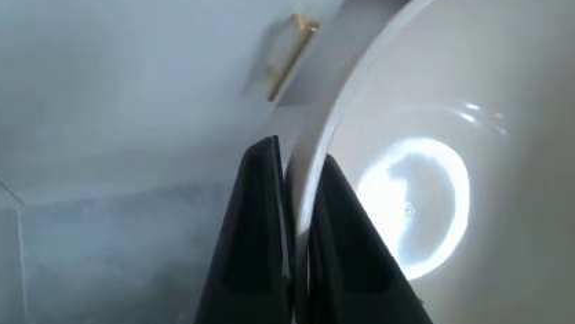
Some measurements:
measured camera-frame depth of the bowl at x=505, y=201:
17 cm
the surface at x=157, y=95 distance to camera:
49 cm
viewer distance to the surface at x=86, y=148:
60 cm
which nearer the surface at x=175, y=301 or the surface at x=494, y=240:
The surface at x=494, y=240
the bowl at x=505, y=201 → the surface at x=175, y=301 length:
86 cm
